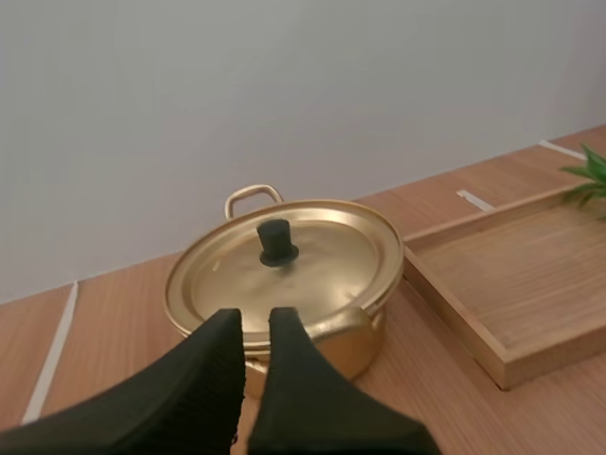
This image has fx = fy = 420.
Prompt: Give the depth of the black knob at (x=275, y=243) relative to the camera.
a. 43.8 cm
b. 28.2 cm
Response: b

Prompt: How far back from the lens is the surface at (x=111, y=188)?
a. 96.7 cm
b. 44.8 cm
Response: b

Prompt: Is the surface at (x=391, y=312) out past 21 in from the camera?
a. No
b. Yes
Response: a

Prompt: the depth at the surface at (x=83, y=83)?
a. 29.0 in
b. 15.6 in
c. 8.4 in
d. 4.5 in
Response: b

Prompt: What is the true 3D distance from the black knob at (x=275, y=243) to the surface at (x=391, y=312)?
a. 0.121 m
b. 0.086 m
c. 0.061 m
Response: a

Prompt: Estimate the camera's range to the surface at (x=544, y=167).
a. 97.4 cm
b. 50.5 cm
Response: b

